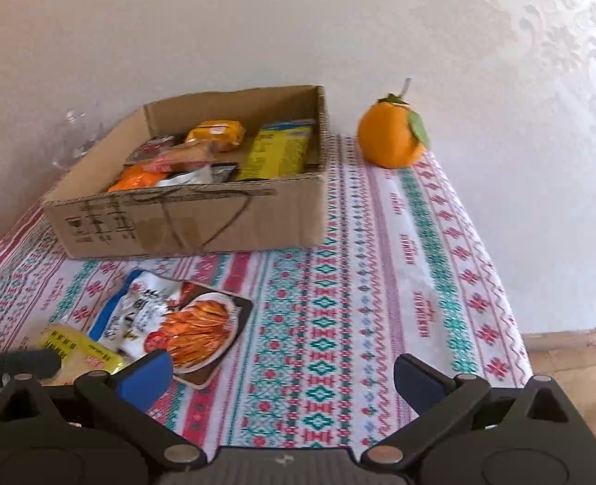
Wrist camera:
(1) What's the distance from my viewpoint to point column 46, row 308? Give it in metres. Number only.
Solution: 0.242
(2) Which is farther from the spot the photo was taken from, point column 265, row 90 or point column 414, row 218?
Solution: point column 265, row 90
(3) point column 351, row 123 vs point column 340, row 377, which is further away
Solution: point column 351, row 123
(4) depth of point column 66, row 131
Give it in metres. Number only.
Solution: 0.411
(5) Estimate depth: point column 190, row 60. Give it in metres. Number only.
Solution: 0.416
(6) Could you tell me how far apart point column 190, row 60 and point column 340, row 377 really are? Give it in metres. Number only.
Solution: 0.438
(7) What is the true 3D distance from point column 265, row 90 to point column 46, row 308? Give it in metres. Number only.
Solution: 0.362
